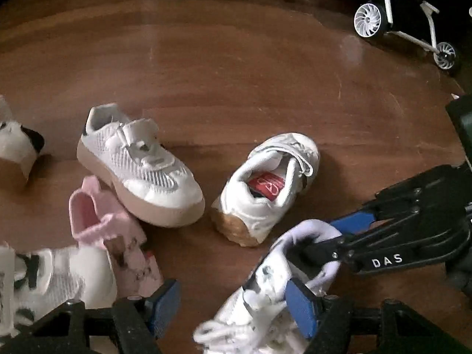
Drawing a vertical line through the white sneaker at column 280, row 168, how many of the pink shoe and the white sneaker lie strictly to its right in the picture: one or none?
none
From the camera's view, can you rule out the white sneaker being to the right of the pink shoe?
no
